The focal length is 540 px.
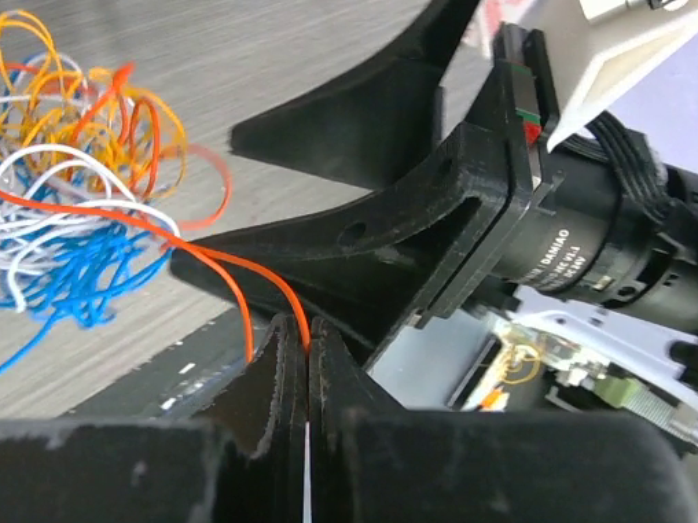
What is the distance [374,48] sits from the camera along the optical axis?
0.439 m

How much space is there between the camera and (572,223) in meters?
0.172

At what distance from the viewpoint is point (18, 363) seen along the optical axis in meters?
0.323

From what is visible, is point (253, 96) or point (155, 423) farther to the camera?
point (253, 96)

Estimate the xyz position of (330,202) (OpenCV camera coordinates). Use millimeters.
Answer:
(-17, -53, 481)

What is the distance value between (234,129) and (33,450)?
0.720 ft

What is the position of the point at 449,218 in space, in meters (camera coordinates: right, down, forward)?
(0.025, -0.011, 0.137)

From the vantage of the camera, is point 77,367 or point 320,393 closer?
point 320,393

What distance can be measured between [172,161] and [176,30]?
80 millimetres

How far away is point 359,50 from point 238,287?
30.4 cm

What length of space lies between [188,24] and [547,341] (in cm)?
80.1

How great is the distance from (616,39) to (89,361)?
0.358 meters

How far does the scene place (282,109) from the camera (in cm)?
22.6

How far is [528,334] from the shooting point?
0.956m

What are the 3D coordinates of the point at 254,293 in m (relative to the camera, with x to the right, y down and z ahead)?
(-0.033, 0.011, 0.185)

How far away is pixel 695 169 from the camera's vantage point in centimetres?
66.0

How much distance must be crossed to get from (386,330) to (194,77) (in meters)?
0.239

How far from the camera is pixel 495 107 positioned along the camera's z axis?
0.147m

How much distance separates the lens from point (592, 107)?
0.141m

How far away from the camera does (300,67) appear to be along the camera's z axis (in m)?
0.390

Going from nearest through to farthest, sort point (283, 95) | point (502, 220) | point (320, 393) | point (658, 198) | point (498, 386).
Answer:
point (320, 393) → point (502, 220) → point (658, 198) → point (283, 95) → point (498, 386)

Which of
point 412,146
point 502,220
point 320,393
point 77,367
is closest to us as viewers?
point 320,393
